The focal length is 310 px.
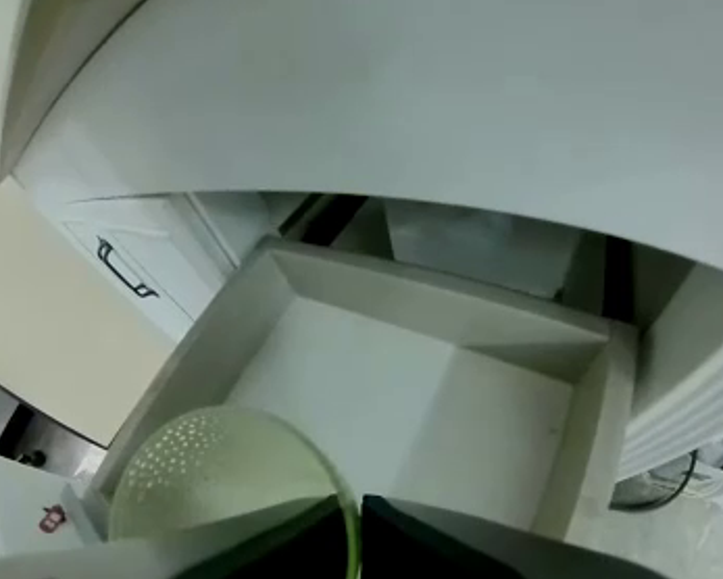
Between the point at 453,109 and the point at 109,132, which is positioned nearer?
the point at 453,109

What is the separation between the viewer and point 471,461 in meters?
0.163

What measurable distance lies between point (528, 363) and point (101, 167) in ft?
1.159

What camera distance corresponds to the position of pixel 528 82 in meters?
0.067

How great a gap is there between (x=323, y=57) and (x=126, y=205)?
10.38 inches

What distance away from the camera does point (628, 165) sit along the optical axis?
0.066 meters

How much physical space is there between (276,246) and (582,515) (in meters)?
0.254

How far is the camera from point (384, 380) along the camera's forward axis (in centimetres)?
20.8

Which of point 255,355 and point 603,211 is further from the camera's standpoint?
point 255,355

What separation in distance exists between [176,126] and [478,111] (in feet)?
0.464

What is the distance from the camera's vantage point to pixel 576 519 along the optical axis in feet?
0.302

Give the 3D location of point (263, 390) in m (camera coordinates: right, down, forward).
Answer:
(-0.077, 0.077, 0.231)

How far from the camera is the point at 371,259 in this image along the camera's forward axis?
20.6 centimetres

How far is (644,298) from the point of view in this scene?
0.160 m

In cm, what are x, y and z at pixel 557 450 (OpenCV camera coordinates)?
(11.5, 9.1, 15.0)

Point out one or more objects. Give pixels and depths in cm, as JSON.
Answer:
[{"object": "pale green perforated colander", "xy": [207, 465], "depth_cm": 11.8}, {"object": "white drawer", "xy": [426, 403], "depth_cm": 19.1}]

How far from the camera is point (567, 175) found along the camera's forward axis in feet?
0.256

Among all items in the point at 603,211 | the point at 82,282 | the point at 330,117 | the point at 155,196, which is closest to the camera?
the point at 603,211
